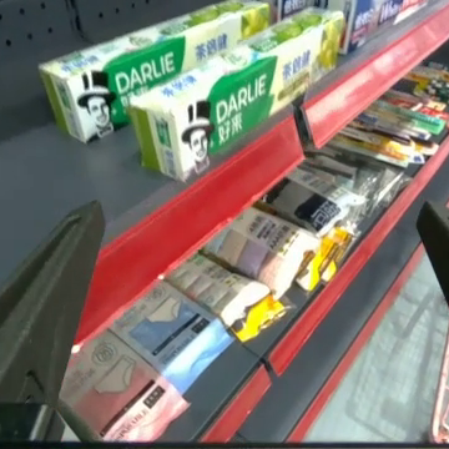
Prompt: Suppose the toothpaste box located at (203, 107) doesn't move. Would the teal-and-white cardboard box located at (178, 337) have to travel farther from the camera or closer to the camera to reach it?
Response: closer

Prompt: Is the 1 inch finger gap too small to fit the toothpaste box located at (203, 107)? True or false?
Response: True.

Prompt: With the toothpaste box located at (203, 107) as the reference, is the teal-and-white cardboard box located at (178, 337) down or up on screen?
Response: down

